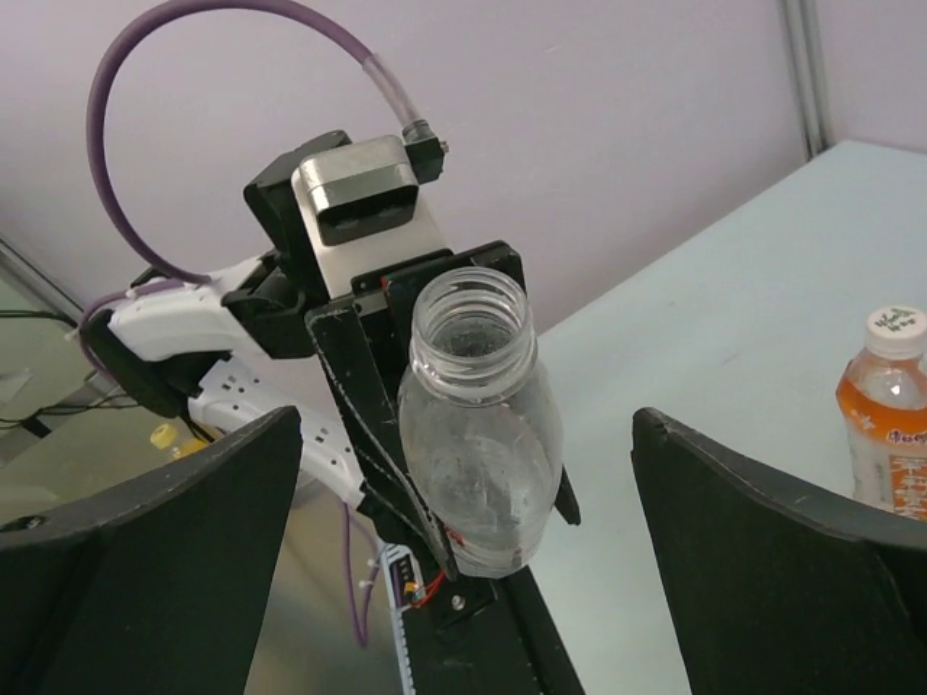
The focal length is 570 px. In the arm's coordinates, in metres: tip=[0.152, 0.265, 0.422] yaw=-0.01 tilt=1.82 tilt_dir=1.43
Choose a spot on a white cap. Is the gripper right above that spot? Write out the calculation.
White cap: pixel (895, 329)
Going straight down, the gripper lands: below the picture
Error right in the picture ≈ 0.180 m
Error up in the picture ≈ 0.157 m
Picture right, in the arm's axes = (cos(yaw), sin(yaw)) = (cos(-0.01), sin(-0.01)) = (1.000, -0.010)
Picture up, in the arm's axes = (-sin(yaw), cos(yaw)) = (0.010, 1.000)
Move = error right × picture right + error up × picture up = 0.180 × (1.000, -0.010) + 0.157 × (0.010, 1.000) = (0.182, 0.155) m
Target = tip + move = (0.152, 0.265) + (0.182, 0.155) = (0.334, 0.420) m
Length of the move = √(0.182² + 0.155²) = 0.239 m
Lined up (within 0.02 m)? 0.239 ≥ 0.02, so no
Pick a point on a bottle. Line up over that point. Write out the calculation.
Bottle: pixel (487, 462)
Going straight down, the gripper lands: below the picture
Error right in the picture ≈ -0.009 m
Error up in the picture ≈ 0.012 m
Picture right, in the arm's axes = (cos(yaw), sin(yaw)) = (cos(-0.01), sin(-0.01)) = (1.000, -0.010)
Picture up, in the arm's axes = (-sin(yaw), cos(yaw)) = (0.010, 1.000)
Move = error right × picture right + error up × picture up = -0.009 × (1.000, -0.010) + 0.012 × (0.010, 1.000) = (-0.009, 0.012) m
Target = tip + move = (0.152, 0.265) + (-0.009, 0.012) = (0.143, 0.277) m
Length of the move = √((-0.009)² + 0.012²) = 0.015 m
Lined up to begin with (within 0.02 m)? 0.015 < 0.02, so yes
